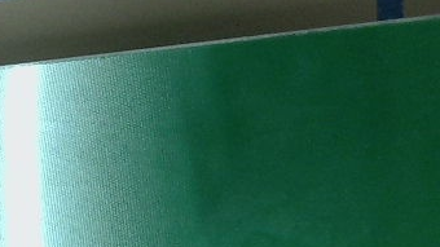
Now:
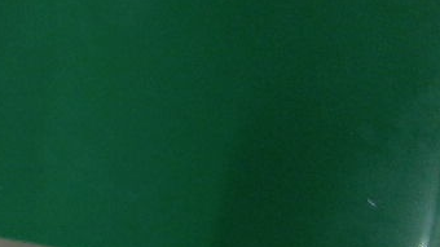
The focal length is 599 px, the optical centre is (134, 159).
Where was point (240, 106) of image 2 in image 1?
out of view
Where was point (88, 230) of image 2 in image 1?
out of view
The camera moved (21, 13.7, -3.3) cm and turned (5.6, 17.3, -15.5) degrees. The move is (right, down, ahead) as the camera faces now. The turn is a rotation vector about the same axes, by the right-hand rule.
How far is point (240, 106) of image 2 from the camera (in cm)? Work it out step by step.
Same point in image 1: out of view, so can't triangulate
Depth by eye ≈ 25.3 cm
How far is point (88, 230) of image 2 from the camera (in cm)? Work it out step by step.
Same point in image 1: out of view, so can't triangulate
Depth by eye ≈ 25.2 cm
